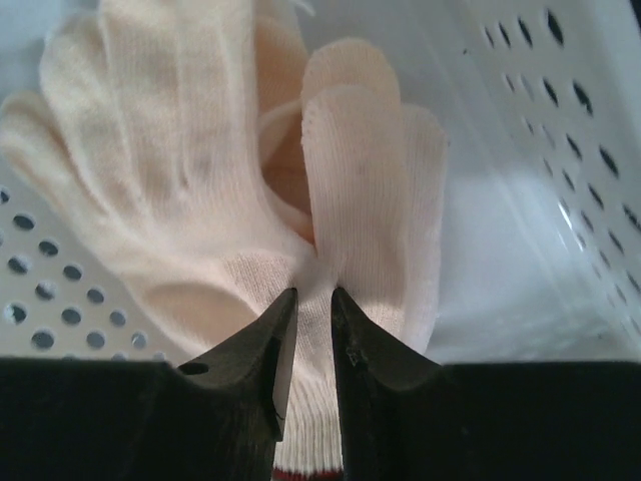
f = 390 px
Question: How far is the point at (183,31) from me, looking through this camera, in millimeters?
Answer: 122 millimeters

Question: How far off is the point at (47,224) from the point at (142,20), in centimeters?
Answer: 11.0 centimeters

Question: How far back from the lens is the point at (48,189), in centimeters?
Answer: 15.5 centimeters

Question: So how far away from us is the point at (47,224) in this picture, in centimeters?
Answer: 18.1 centimeters

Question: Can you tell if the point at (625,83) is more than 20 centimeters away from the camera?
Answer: No

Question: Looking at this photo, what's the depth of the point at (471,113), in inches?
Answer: 5.6 inches

